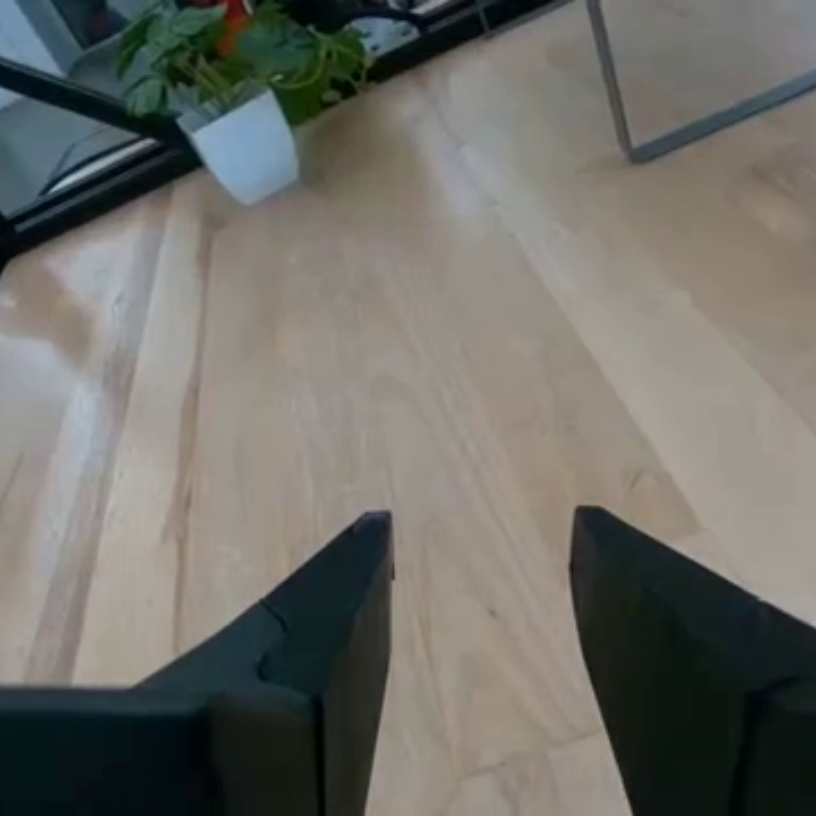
### Ignore everything else; how wide is the white pot located at 243,143?
6.4 centimetres

### Find the distance between the potted plant located at 236,69 and the camera.
51.0 centimetres

